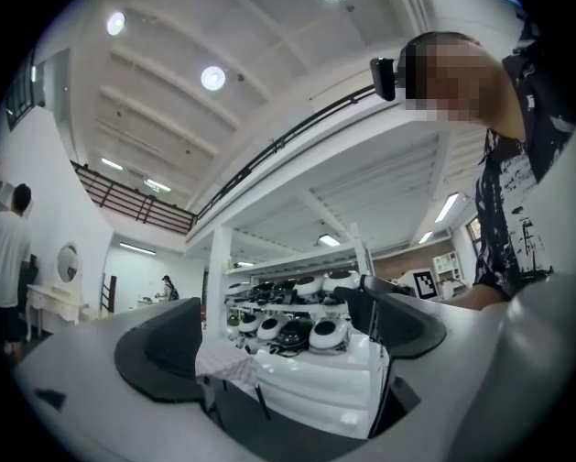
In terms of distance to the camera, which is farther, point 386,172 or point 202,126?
point 202,126

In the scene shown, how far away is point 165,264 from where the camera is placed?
385.9 cm

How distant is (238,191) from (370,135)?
183.2cm

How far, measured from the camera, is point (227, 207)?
2.337 meters

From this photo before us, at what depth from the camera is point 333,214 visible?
2651 millimetres

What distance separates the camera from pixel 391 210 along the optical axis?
2.538 metres

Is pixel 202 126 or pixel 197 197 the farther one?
pixel 197 197

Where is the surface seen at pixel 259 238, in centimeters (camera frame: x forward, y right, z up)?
(366.3, -76.0, -20.9)

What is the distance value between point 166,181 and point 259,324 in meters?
7.999

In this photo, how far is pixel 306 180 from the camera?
4.940ft

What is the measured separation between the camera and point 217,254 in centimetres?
217.1

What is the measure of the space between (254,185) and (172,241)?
11.773 ft

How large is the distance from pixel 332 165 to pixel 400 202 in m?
2.023

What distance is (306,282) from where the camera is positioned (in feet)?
3.917

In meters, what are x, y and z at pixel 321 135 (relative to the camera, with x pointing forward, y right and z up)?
(1.273, 0.353, 1.017)

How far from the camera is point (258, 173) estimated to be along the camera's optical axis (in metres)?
1.754

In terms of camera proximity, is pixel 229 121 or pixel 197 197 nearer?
pixel 229 121

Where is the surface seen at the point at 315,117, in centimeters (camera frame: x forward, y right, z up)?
(192.1, 45.0, 190.5)

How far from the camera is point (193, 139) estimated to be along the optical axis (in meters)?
4.044

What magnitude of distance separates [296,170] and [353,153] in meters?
0.630

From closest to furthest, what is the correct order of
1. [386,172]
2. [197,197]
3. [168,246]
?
[386,172] < [168,246] < [197,197]

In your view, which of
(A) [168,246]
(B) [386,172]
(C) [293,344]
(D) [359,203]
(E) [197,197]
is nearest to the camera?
(C) [293,344]

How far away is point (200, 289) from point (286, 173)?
549.0 cm
